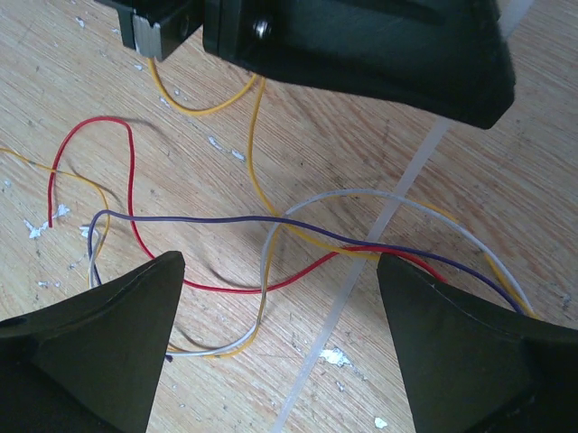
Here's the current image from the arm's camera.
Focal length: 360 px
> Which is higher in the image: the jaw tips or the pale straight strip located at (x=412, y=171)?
the pale straight strip located at (x=412, y=171)
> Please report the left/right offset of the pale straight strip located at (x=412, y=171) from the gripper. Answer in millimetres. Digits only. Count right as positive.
+56
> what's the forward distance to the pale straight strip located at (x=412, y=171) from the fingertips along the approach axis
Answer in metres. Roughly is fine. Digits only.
0.03
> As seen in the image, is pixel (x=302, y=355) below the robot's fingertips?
yes
